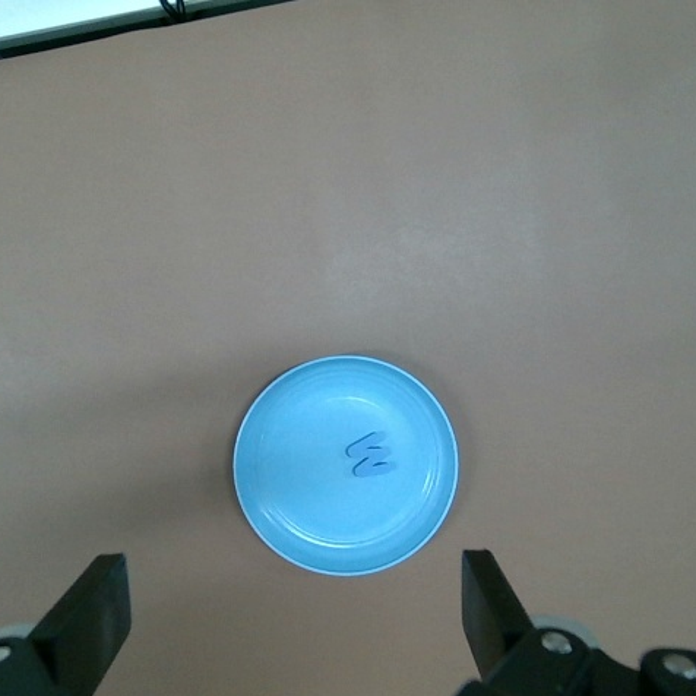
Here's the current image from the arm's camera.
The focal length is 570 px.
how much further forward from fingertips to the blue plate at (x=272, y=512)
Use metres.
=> 0.334 metres.
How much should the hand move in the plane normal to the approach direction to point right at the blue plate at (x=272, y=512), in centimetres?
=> Left by 4.1 centimetres, down by 12.3 centimetres.
